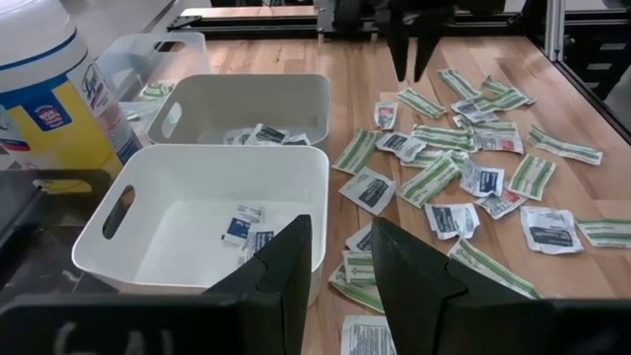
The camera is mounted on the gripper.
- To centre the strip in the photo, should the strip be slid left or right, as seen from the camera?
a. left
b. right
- a.
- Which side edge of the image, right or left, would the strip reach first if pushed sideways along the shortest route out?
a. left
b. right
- b.
